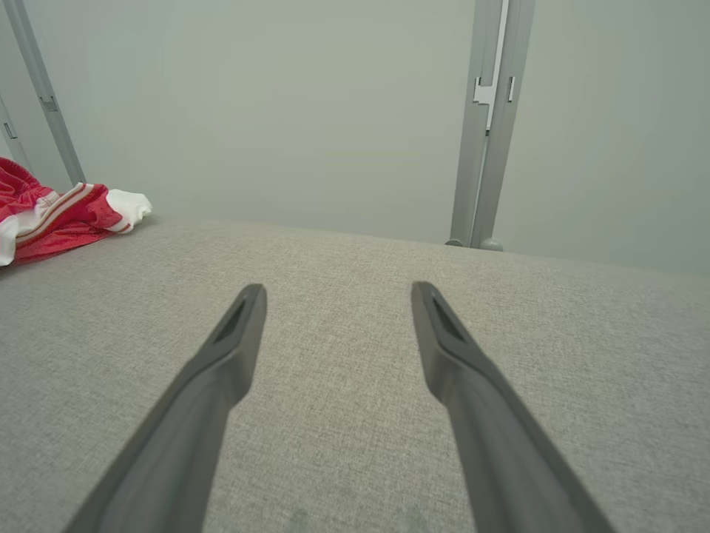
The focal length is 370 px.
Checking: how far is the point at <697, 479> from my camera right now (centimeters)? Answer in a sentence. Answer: The z-distance from the camera to the point at <697, 479> is 16 centimeters.
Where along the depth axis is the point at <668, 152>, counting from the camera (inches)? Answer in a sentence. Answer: Looking through the camera, the point at <668, 152> is about 19 inches away.
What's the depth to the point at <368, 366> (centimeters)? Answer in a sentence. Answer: From the lens, the point at <368, 366> is about 21 centimeters away.
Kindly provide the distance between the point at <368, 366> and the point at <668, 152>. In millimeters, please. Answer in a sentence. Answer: The 3D distance between the point at <368, 366> and the point at <668, 152> comes to 507 millimeters.
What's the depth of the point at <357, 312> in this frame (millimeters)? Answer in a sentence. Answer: The depth of the point at <357, 312> is 258 millimeters.
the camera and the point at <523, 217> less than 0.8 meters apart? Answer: Yes.
